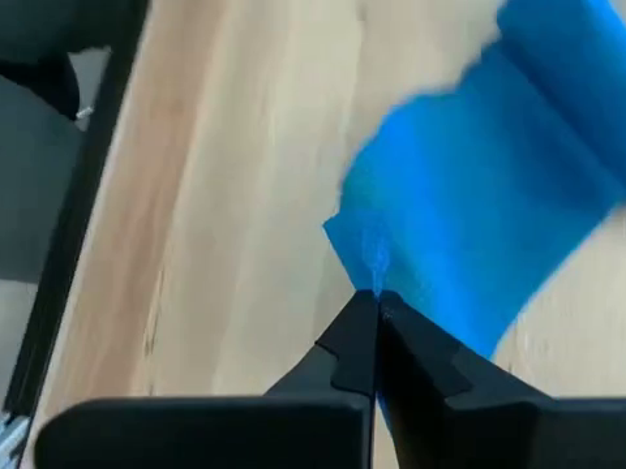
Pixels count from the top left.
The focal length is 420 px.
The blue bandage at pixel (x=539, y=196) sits 18 cm from the camera.
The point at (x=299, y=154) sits 22 cm from the camera.
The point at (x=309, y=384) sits 6 cm from the camera.
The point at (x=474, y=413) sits 5 cm from the camera.
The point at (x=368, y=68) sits 22 cm from the camera.
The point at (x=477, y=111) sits 19 cm from the camera.
